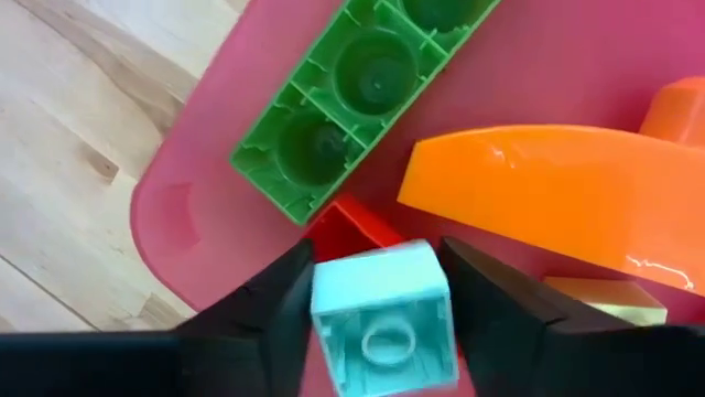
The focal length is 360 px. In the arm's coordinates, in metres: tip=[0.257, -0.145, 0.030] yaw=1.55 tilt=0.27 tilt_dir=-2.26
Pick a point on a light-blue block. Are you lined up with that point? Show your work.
Light-blue block: pixel (380, 301)
Where the gripper would land: (385, 257)
Gap right in the picture ~ 0.002 m
Gap up in the picture ~ 0.000 m
Picture right, in the arm's axes = (cos(yaw), sin(yaw)) = (cos(1.55), sin(1.55)) = (0.021, 1.000)
Picture up, in the arm's axes = (-sin(yaw), cos(yaw)) = (-1.000, 0.021)
Move = gap right * picture right + gap up * picture up = 0.002 * (0.021, 1.000) + 0.000 * (-1.000, 0.021) = (0.000, 0.002) m
Target = tip + move = (0.257, -0.145) + (0.000, 0.002) = (0.257, -0.143) m
Distance to move = sqrt(0.000**2 + 0.002**2) = 0.002 m
Lined up (within 0.02 m)? 0.002 < 0.02, so yes
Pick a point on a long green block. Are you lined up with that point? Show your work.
Long green block: pixel (314, 110)
Where the gripper would land: (385, 257)
Gap right in the picture ~ -0.026 m
Gap up in the picture ~ 0.044 m
Picture right, in the arm's axes = (cos(yaw), sin(yaw)) = (cos(1.55), sin(1.55)) = (0.021, 1.000)
Picture up, in the arm's axes = (-sin(yaw), cos(yaw)) = (-1.000, 0.021)
Move = gap right * picture right + gap up * picture up = -0.026 * (0.021, 1.000) + 0.044 * (-1.000, 0.021) = (-0.045, -0.025) m
Target = tip + move = (0.257, -0.145) + (-0.045, -0.025) = (0.212, -0.170) m
Distance to move = sqrt((-0.045)**2 + (-0.025)**2) = 0.051 m
Lined up (within 0.02 m)? 0.051 >= 0.02, so no
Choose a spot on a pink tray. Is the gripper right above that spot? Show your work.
Pink tray: pixel (564, 61)
Where the gripper would land: (385, 257)
Gap right in the picture ~ 0.057 m
Gap up in the picture ~ 0.061 m
Picture right, in the arm's axes = (cos(yaw), sin(yaw)) = (cos(1.55), sin(1.55)) = (0.021, 1.000)
Picture up, in the arm's axes = (-sin(yaw), cos(yaw)) = (-1.000, 0.021)
Move = gap right * picture right + gap up * picture up = 0.057 * (0.021, 1.000) + 0.061 * (-1.000, 0.021) = (-0.060, 0.058) m
Target = tip + move = (0.257, -0.145) + (-0.060, 0.058) = (0.197, -0.087) m
Distance to move = sqrt((-0.060)**2 + 0.058**2) = 0.083 m
Lined up (within 0.02 m)? 0.083 >= 0.02, so no
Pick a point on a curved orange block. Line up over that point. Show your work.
Curved orange block: pixel (586, 191)
Where the gripper would land: (385, 257)
Gap right in the picture ~ 0.055 m
Gap up in the picture ~ 0.022 m
Picture right, in the arm's axes = (cos(yaw), sin(yaw)) = (cos(1.55), sin(1.55)) = (0.021, 1.000)
Picture up, in the arm's axes = (-sin(yaw), cos(yaw)) = (-1.000, 0.021)
Move = gap right * picture right + gap up * picture up = 0.055 * (0.021, 1.000) + 0.022 * (-1.000, 0.021) = (-0.021, 0.055) m
Target = tip + move = (0.257, -0.145) + (-0.021, 0.055) = (0.236, -0.090) m
Distance to move = sqrt((-0.021)**2 + 0.055**2) = 0.059 m
Already lined up (within 0.02 m)? 0.059 >= 0.02, so no
